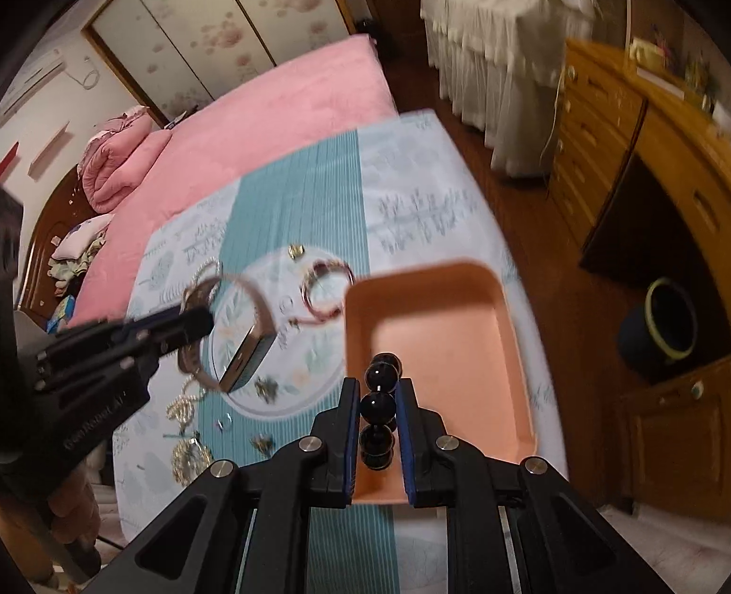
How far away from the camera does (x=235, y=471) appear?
0.205 feet

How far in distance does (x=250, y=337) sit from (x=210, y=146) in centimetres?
128.6

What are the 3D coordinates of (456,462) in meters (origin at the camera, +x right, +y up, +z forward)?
(0.025, -0.045, 0.067)

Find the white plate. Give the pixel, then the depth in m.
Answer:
(310, 366), 0.273 m

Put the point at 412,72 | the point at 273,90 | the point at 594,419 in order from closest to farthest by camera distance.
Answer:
1. the point at 594,419
2. the point at 273,90
3. the point at 412,72

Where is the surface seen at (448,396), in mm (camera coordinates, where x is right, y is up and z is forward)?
(68, -81, 221)

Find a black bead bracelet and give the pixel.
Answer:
(378, 405)

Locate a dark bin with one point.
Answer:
(661,319)

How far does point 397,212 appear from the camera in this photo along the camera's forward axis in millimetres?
325

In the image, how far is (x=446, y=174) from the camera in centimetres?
33.1

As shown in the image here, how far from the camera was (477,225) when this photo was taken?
285 mm

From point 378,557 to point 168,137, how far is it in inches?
95.76

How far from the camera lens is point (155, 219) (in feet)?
2.93

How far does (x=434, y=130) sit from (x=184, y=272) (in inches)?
18.09

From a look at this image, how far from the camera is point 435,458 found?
0.240 feet

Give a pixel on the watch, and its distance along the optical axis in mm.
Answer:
[248,351], 134 mm

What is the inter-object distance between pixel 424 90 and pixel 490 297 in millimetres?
2068

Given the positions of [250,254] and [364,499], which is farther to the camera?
[250,254]

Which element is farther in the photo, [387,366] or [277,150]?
[277,150]

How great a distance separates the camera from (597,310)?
0.77 metres

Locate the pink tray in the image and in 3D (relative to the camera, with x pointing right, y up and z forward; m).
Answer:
(458, 343), at (0.080, -0.040, 0.238)

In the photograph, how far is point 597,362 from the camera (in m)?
0.70
